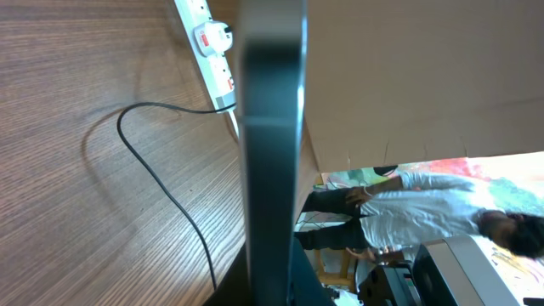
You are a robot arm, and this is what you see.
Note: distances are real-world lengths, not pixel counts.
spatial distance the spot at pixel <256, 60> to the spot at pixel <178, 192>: 0.399 m
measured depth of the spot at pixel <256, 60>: 0.040 m
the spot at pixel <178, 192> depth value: 0.408 m
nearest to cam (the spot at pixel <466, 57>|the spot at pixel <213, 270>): The spot at pixel <213, 270>
